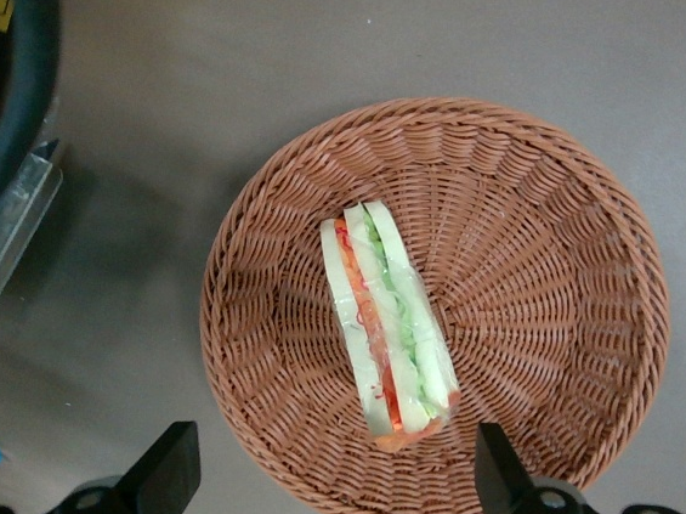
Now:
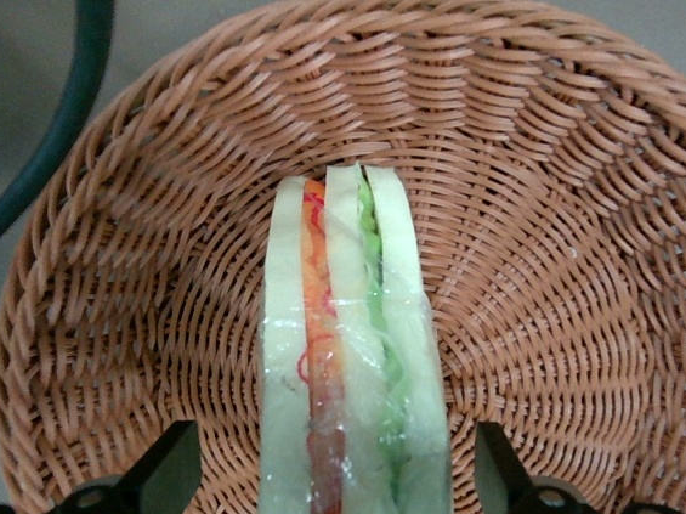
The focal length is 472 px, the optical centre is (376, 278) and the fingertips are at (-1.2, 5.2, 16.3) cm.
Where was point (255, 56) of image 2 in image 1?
[291, 170]
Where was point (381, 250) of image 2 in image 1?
[384, 249]
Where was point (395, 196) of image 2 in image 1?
[385, 217]
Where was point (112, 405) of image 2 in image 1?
[264, 373]
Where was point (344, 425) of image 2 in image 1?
[384, 337]
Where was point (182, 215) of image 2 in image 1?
[272, 258]
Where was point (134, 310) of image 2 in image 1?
[260, 319]
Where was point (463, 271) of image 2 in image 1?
[438, 245]
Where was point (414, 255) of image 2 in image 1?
[402, 248]
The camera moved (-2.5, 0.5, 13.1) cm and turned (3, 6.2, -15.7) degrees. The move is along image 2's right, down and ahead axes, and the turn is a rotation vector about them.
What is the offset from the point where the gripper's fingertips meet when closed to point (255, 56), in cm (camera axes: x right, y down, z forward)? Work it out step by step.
Match in image 1: (291, 170)
Lens distortion: small
Without the rotation = (291, 170) rotated by (-3, -6.2, 15.7) degrees = (269, 167)
Disparity in y = 167 - 56 = 111 px
Pixels from centre = 167 - 278 = -111 px
Depth = (focal length * move down - pixels from centre * move ahead) / disparity = (472 * 0.5 - (-111) * 13.1) / 111 = (236 - (-1454.1)) / 111 = 1690.1 / 111 = 15.2 cm
Right of the camera = (x - centre x) * depth / focal length = (255 - 376) * 15.2 / 472 = -3.9 cm
Down from the camera = (y - centre y) * depth / focal length = (56 - 278) * 15.2 / 472 = -7.1 cm
Offset = (right, down, depth) - fingertips = (-3.9, -7.1, 15.2) - (-1.2, 5.2, 16.3) = (-2.7, -12.3, -1.1) cm
Would closing now pinch that exact spot? no
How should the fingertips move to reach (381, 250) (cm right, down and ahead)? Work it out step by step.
Match in image 1: (384, 249)
Lens distortion: small
Without the rotation = (384, 249) rotated by (-3, -6.2, 15.7) degrees = (338, 270)
Disparity in x = 338 - 381 = -43 px
Pixels from centre = 338 - 376 = -38 px
Depth = (focal length * move right - pixels from centre * move ahead) / disparity = (472 * (-2.5) - (-38) * 13.1) / (-43) = (-1180 - (-497.8)) / (-43) = -682.2 / (-43) = 15.9 cm
Right of the camera = (x - centre x) * depth / focal length = (381 - 376) * 15.9 / 472 = 0.2 cm
Down from the camera = (y - centre y) * depth / focal length = (250 - 278) * 15.9 / 472 = -0.9 cm
Offset = (right, down, depth) - fingertips = (0.2, -0.9, 15.9) - (-1.2, 5.2, 16.3) = (1.4, -6.1, -0.4) cm
Would closing now pinch that exact spot? no
